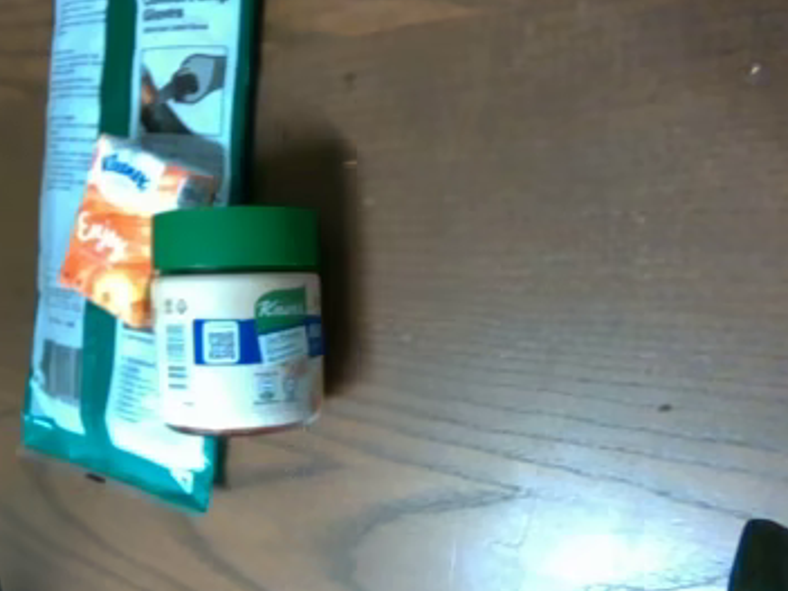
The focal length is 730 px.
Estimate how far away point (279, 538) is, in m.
0.33
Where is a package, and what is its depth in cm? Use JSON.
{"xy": [156, 5], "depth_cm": 33.4}
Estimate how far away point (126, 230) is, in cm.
31.4
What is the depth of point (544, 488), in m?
0.27
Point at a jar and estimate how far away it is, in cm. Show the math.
Location: (234, 252)
Edges: (232, 207), (244, 433)
Size in pixels = sqrt((244 - 232)^2 + (433 - 207)^2) = 226 px
True size ≈ 8.2 cm
Depth = focal length * true size / size in pixels = 730 * 8.2 / 226 = 26.5 cm
